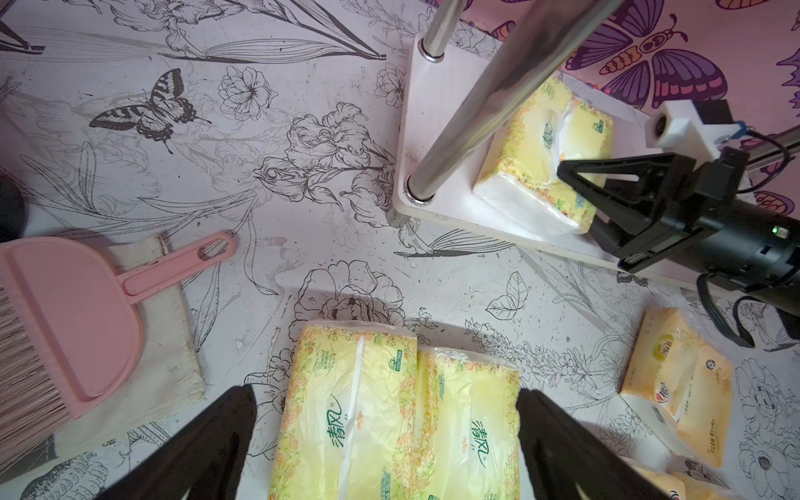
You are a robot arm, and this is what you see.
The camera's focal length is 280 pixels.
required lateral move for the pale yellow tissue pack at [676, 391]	right
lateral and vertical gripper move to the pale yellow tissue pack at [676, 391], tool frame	right by 31.7 centimeters and down by 18.4 centimeters
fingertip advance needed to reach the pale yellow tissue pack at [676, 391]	14.3 centimeters
